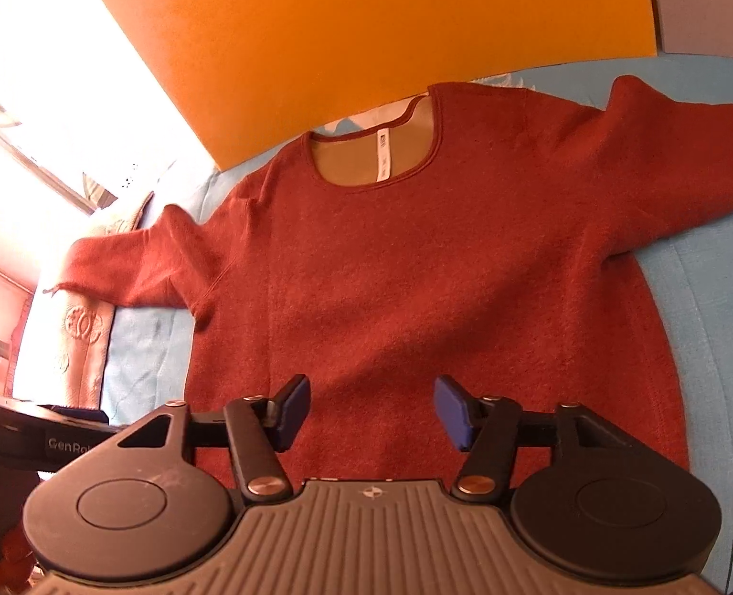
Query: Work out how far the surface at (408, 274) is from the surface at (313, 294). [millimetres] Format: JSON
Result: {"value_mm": 83}
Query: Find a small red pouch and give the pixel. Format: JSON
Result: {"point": null}
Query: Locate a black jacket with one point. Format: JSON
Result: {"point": null}
